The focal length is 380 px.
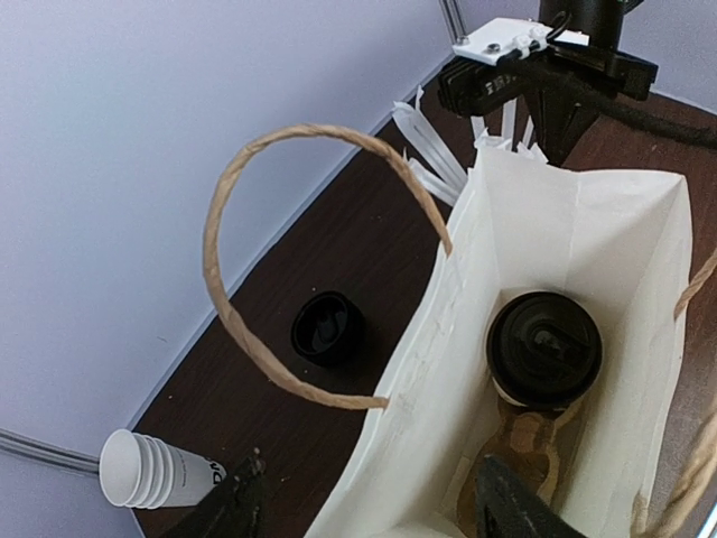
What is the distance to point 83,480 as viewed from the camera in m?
0.482

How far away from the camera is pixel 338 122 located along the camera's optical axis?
2.101 ft

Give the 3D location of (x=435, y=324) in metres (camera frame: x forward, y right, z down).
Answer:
(0.171, 0.031, 0.020)

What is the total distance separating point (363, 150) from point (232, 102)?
0.840 feet

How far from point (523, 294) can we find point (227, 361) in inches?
17.33

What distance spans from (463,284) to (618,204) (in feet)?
0.313

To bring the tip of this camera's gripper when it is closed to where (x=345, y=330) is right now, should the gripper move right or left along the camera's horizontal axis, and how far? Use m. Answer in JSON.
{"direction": "left", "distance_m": 0.027}

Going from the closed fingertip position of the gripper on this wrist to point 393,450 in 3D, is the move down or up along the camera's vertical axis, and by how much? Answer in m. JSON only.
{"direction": "down", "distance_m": 0.025}

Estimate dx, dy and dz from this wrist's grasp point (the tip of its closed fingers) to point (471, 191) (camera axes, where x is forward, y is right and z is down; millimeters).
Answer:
(88, 50, -98)

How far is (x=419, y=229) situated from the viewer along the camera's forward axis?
1.704 ft

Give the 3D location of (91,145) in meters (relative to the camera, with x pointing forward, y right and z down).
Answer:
(0.374, -0.356, -0.174)

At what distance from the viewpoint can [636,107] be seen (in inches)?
18.72

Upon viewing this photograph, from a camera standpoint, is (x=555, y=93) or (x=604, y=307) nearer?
(x=555, y=93)

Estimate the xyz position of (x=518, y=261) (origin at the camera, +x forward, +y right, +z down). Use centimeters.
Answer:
(24.6, 10.3, -1.3)

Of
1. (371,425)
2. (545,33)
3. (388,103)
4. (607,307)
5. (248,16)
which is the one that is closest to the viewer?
(371,425)

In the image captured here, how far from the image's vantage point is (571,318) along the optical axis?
24.7 cm

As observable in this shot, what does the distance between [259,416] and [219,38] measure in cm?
52.7

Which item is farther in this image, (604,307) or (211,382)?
(211,382)

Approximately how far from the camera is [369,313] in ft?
1.588

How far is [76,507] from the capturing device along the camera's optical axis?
41.6 cm

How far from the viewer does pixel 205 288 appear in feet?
1.951

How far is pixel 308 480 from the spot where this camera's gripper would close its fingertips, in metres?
0.365

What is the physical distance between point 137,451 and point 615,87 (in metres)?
0.522

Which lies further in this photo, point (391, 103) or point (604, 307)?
point (391, 103)

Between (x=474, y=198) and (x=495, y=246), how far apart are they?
0.066 m

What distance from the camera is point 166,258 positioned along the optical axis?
1.713ft

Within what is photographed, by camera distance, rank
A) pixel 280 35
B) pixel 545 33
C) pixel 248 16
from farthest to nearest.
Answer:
pixel 280 35 → pixel 248 16 → pixel 545 33
